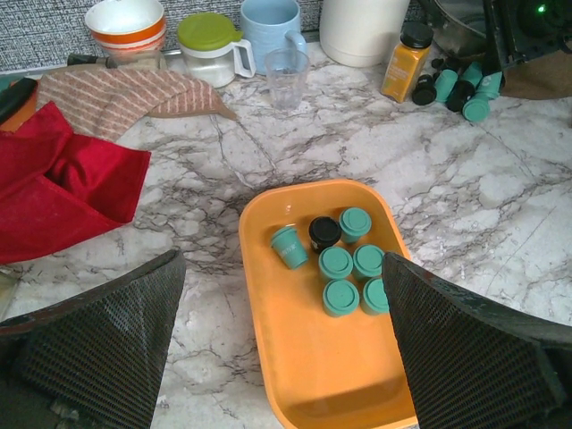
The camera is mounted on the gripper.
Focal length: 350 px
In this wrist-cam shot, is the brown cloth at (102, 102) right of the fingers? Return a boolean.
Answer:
False
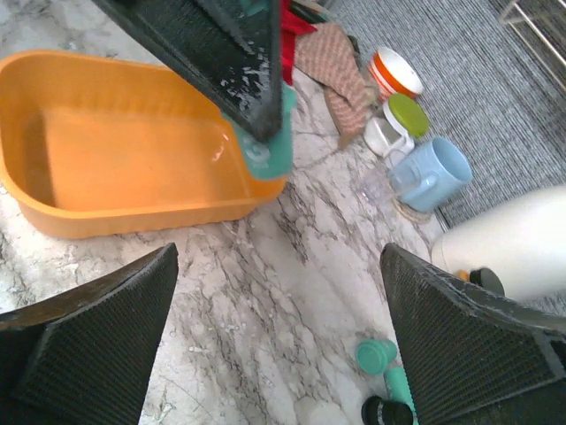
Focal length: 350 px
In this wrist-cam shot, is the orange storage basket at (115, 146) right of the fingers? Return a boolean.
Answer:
False
